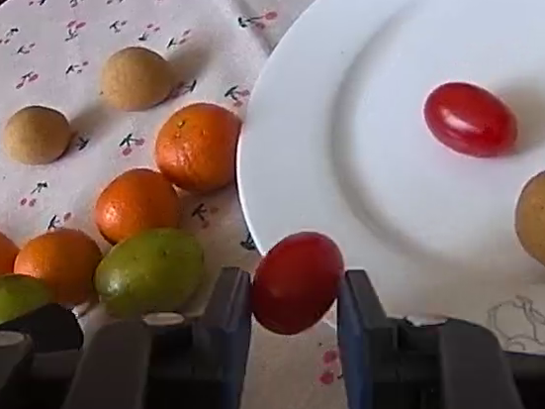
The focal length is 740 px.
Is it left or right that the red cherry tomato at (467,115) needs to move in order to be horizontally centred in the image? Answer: Left.
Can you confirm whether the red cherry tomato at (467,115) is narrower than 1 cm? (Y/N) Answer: N.
